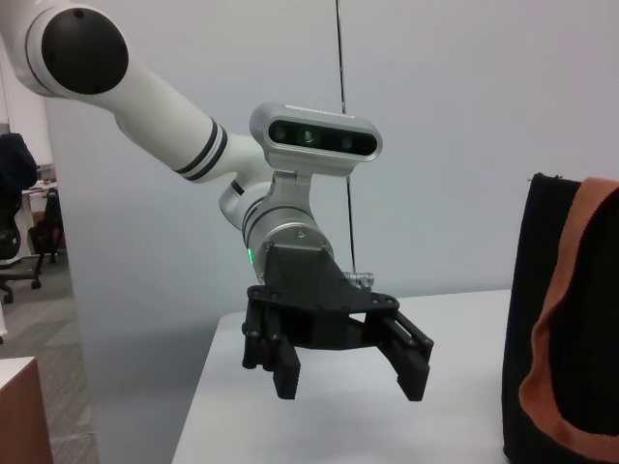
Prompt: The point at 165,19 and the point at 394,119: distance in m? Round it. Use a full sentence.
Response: From the point at 165,19 to the point at 394,119 it is 0.33 m.

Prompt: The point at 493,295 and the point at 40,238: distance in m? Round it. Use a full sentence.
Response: From the point at 493,295 to the point at 40,238 it is 4.72 m.

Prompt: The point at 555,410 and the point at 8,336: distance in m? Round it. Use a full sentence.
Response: From the point at 555,410 to the point at 8,336 it is 3.43 m.

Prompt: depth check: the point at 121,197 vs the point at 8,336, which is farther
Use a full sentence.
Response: For the point at 121,197 versus the point at 8,336, the deeper object is the point at 8,336.

